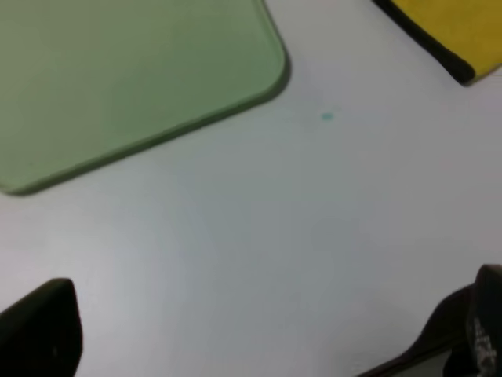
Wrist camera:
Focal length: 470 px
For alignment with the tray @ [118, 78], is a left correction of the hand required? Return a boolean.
true
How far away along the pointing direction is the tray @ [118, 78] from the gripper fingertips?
11.7 in
